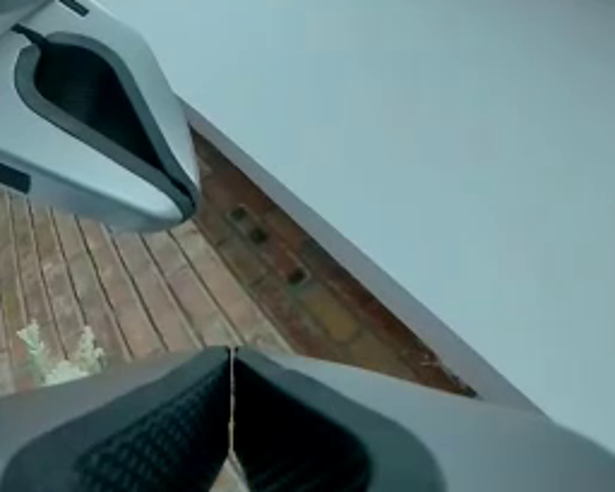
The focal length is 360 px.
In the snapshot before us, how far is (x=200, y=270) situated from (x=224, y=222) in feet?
0.38

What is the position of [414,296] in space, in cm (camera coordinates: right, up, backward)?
(13.2, -6.4, -46.2)

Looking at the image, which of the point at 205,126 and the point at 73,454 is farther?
the point at 205,126

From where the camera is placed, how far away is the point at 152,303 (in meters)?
0.63

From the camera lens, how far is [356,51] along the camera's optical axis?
79.3cm

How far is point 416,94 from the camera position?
0.68m

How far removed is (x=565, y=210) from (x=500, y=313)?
8.01 inches

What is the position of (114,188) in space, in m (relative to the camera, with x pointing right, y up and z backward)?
(-0.069, 0.019, -0.116)

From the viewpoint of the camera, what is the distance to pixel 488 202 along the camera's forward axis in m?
0.52

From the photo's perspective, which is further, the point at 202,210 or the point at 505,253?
the point at 202,210

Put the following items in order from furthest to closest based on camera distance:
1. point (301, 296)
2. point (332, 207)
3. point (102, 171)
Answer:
point (301, 296) > point (332, 207) > point (102, 171)

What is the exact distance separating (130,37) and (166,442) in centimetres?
16.0

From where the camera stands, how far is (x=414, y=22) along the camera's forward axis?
85.5 cm

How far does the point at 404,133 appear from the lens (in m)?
0.62

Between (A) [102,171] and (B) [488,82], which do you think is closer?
(A) [102,171]

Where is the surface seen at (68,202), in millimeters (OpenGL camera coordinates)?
(-86, 13, -112)

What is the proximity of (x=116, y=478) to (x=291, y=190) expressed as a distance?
1.713 feet

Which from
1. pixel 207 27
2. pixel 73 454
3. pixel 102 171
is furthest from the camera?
pixel 207 27

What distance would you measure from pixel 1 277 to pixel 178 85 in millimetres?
639

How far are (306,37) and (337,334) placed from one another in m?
0.74

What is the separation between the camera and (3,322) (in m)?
0.59

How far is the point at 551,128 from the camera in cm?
59.2

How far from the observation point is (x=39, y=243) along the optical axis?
2.324 feet
